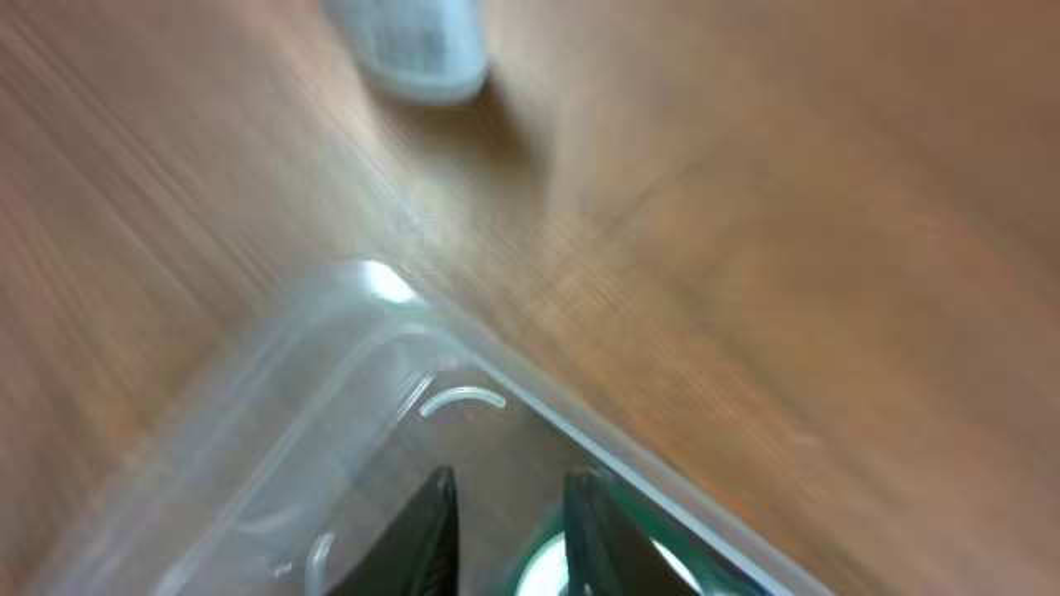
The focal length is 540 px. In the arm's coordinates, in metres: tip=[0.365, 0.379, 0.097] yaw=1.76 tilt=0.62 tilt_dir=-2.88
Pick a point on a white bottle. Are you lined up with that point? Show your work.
White bottle: at (418, 40)
Spot straight below the gripper: (539, 445)
Offset right in the image ≈ -0.043 m
Offset up in the image ≈ 0.139 m
Image right, in the arm's axes = (cos(yaw), sin(yaw)) = (cos(1.76), sin(1.76)) = (-0.188, 0.982)
Image up, in the arm's axes = (-sin(yaw), cos(yaw)) = (-0.982, -0.188)
Move = offset right × image right + offset up × image up = -0.043 × (-0.188, 0.982) + 0.139 × (-0.982, -0.188) = (-0.128, -0.068) m
New position = tip + move = (0.365, 0.379) + (-0.128, -0.068) = (0.237, 0.311) m
Length of the move = √((-0.128)² + (-0.068)²) = 0.145 m
Lined up (within 0.02 m)? 0.145 ≥ 0.02, so no
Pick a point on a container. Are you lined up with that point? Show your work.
Container: at (370, 391)
Spot straight below the gripper: (539, 445)
Offset right in the image ≈ -0.066 m
Offset up in the image ≈ 0.019 m
Image right, in the arm's axes = (cos(yaw), sin(yaw)) = (cos(1.76), sin(1.76)) = (-0.188, 0.982)
Image up, in the arm's axes = (-sin(yaw), cos(yaw)) = (-0.982, -0.188)
Move = offset right × image right + offset up × image up = -0.066 × (-0.188, 0.982) + 0.019 × (-0.982, -0.188) = (-0.006, -0.068) m
New position = tip + move = (0.365, 0.379) + (-0.006, -0.068) = (0.359, 0.311) m
Length of the move = √((-0.006)² + (-0.068)²) = 0.068 m
Lined up (within 0.02 m)? 0.068 ≥ 0.02, so no
